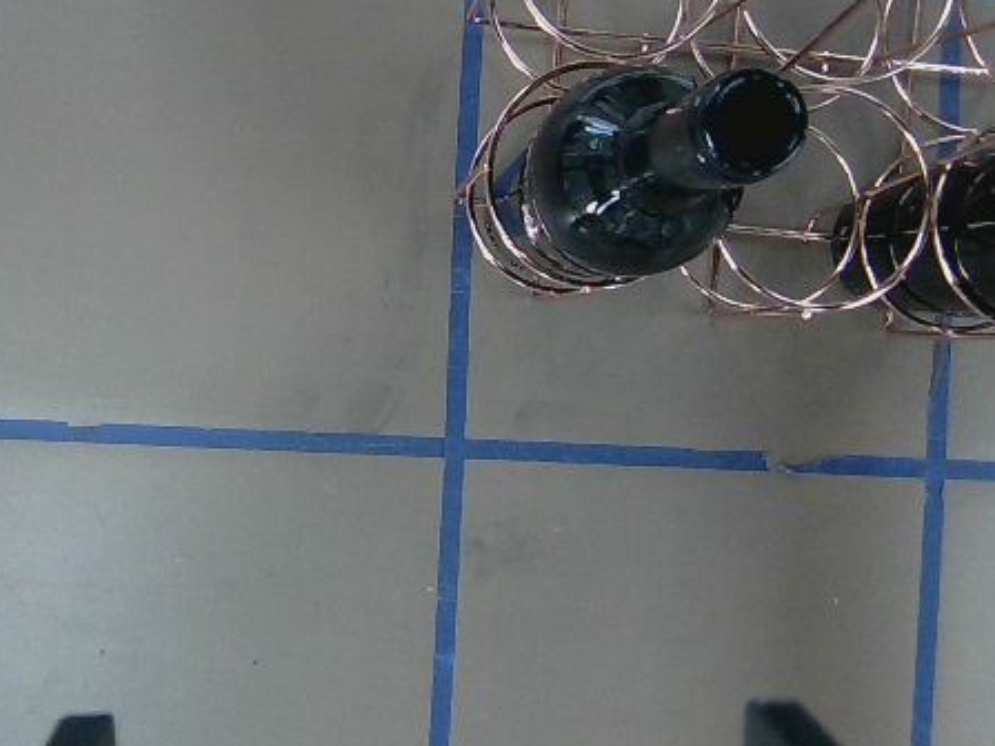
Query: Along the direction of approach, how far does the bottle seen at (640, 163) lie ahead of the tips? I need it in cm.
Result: About 15.5 cm.
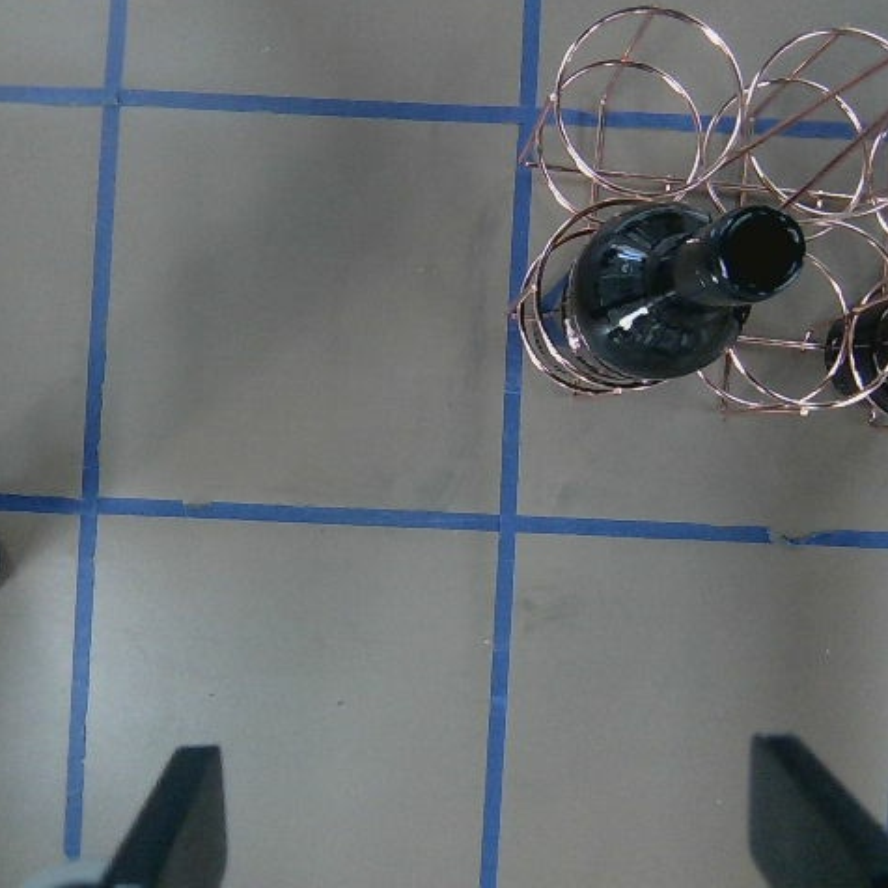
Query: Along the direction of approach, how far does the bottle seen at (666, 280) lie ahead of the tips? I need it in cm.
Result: About 15.4 cm.
